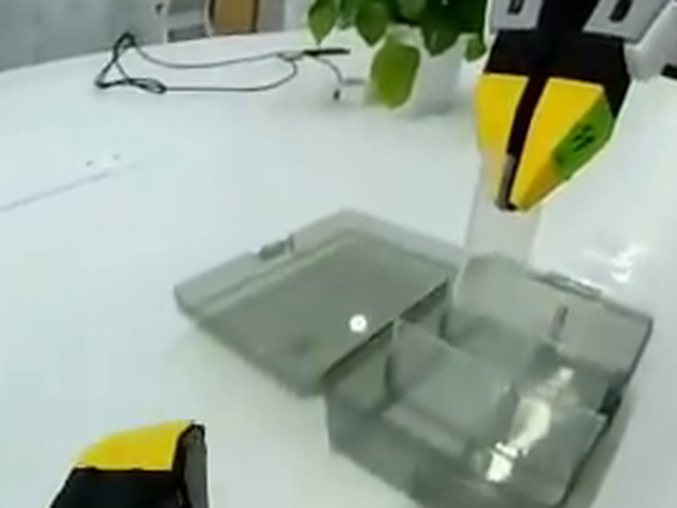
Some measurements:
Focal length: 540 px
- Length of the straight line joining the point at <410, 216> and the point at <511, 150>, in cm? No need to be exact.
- approx. 30 centimetres
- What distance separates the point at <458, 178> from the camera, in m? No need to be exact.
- approx. 0.55 metres
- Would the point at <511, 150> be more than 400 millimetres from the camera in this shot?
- no
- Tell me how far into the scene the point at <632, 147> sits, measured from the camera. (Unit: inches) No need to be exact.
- approx. 28 inches
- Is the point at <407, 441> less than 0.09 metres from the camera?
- no
